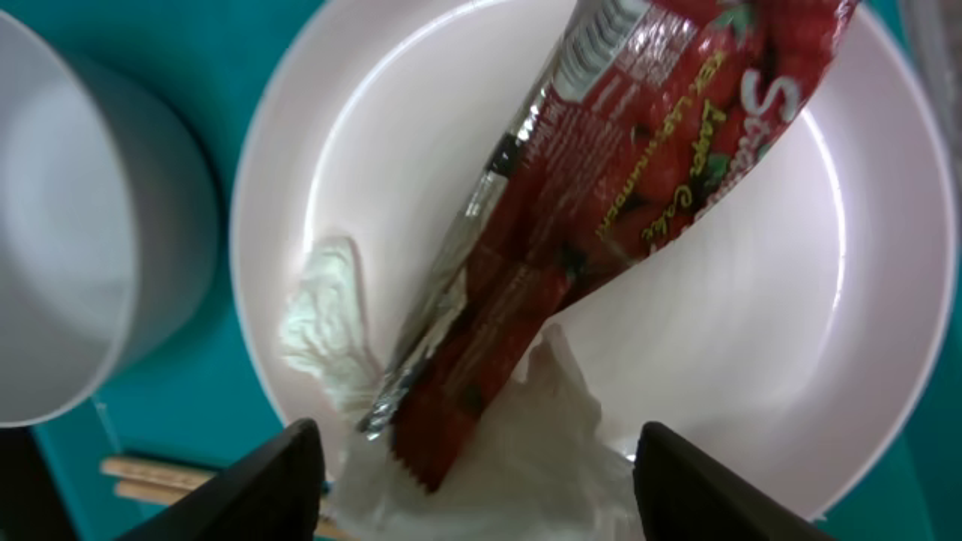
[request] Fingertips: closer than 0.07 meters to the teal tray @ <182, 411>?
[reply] No.
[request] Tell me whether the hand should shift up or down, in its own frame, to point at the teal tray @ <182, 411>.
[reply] Down.
